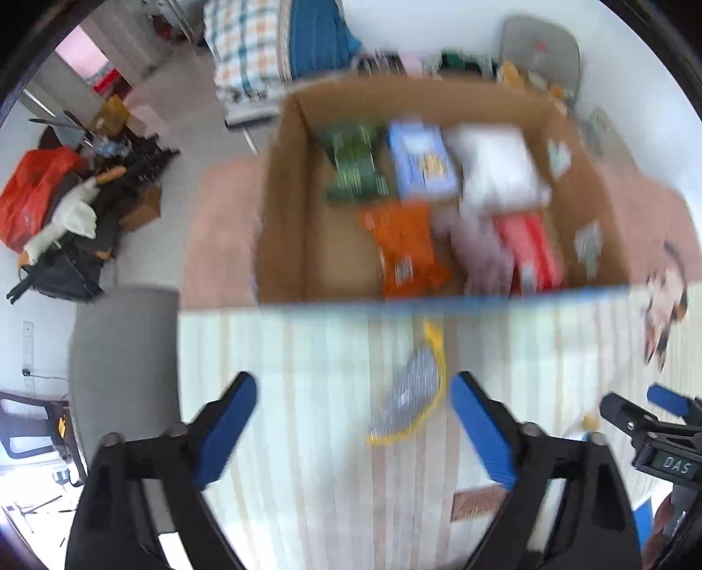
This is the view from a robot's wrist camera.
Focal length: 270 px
Prompt: In this picture, how far from the camera is the pink rug at 220,219?
Response: approx. 33.6 cm

Prompt: Give me the depth of the striped table at 307,360.
Response: approx. 28.7 cm

Prompt: Tell me the distance from the viewpoint to the red packet at 533,250.
Response: approx. 23.5 cm

